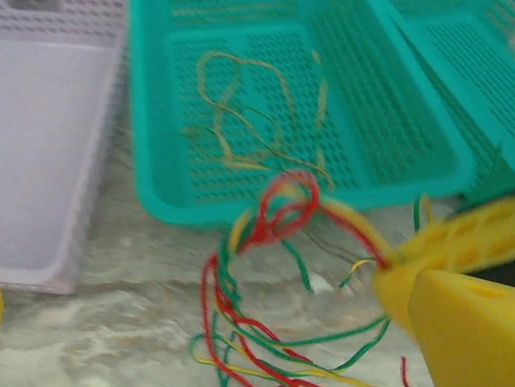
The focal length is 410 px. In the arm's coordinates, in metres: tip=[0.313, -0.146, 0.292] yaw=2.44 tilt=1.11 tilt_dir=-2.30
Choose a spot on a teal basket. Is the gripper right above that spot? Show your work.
Teal basket: at (173, 149)
Spot straight below the gripper: below the picture
Gap right in the picture: about -0.021 m
Gap up in the picture: about 0.223 m
Picture right, in the arm's axes = (cos(yaw), sin(yaw)) = (cos(2.44), sin(2.44)) = (-0.764, 0.645)
Picture up, in the arm's axes = (-sin(yaw), cos(yaw)) = (-0.645, -0.764)
Move = gap right * picture right + gap up * picture up = -0.021 * (-0.764, 0.645) + 0.223 * (-0.645, -0.764) = (-0.128, -0.184) m
New position = tip + move = (0.313, -0.146) + (-0.128, -0.184) = (0.185, -0.330) m
Length of the move = sqrt((-0.128)^2 + (-0.184)^2) = 0.224 m
Lined up (within 0.02 m)? 0.224 >= 0.02, so no
